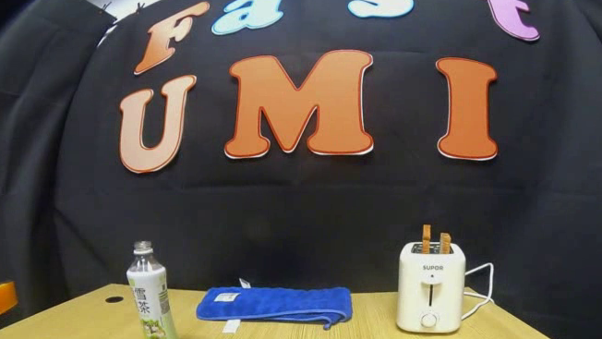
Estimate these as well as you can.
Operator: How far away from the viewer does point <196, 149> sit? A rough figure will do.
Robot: 760 millimeters
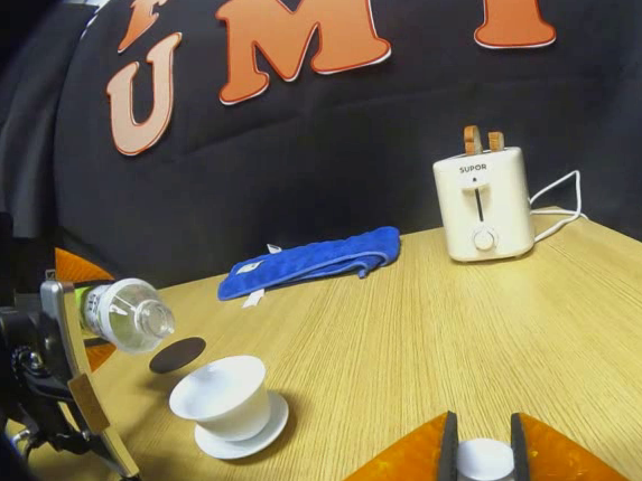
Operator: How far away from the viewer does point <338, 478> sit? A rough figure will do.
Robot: 172 millimeters
